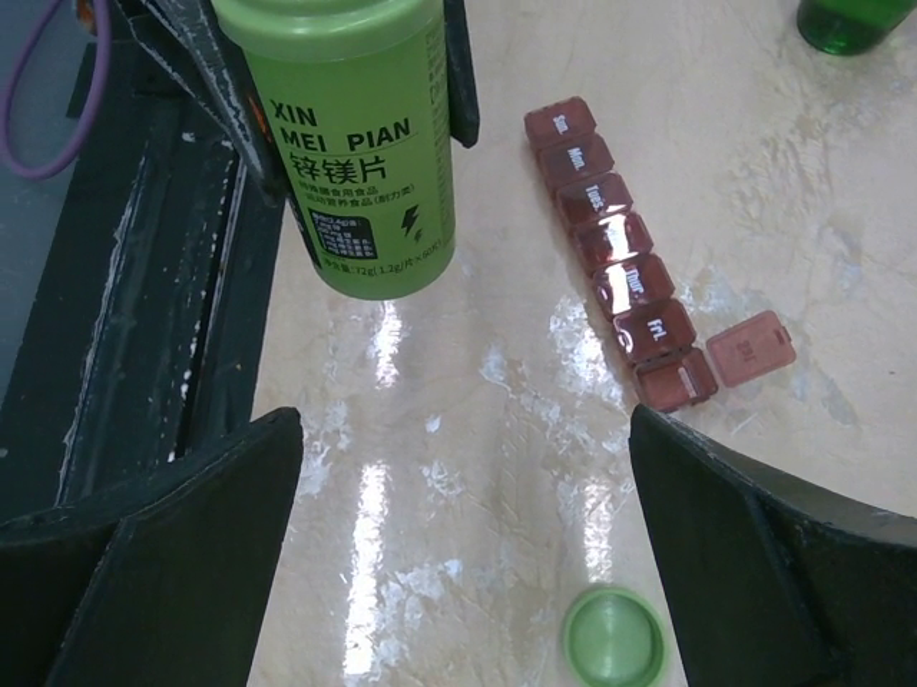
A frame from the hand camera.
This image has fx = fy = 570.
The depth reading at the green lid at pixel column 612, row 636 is 27.7 cm.
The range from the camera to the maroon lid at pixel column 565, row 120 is 34.1 cm.
